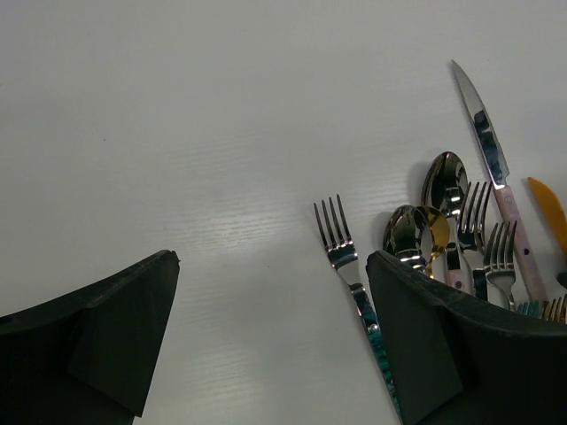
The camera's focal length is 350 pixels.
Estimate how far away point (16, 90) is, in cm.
28.3
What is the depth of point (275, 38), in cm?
29.7
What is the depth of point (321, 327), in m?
0.28
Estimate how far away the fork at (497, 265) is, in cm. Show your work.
Physical size ≈ 2.6 cm
Edges: (483, 265), (513, 266)
Size in the image = √((513 - 483)² + (266 - 265)²) = 30 px
Depth = focal length × physical size / size in the image = 350 × 2.6 / 30 = 30.3 cm
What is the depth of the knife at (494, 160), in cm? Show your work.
Physical size ≈ 21.0 cm
Edges: (464, 70), (541, 301)
Size in the image = √((541 - 464)² + (301 - 70)²) = 243 px
Depth = focal length × physical size / size in the image = 350 × 21.0 / 243 = 30.2 cm
